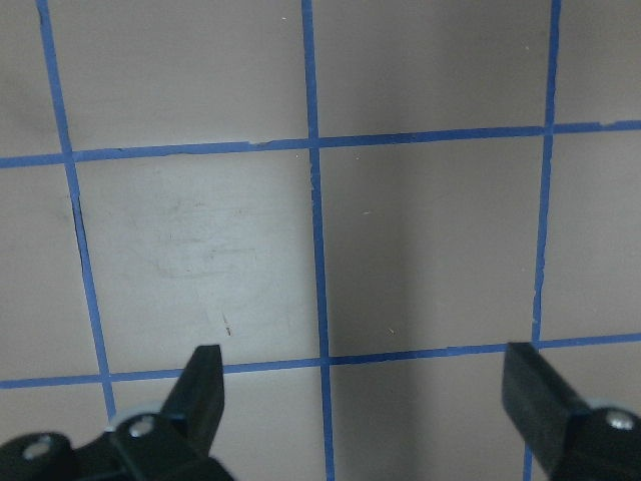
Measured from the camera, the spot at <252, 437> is 54 centimetres away.
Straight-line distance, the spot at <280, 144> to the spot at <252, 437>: 33 centimetres.
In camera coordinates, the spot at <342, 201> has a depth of 48 centimetres.
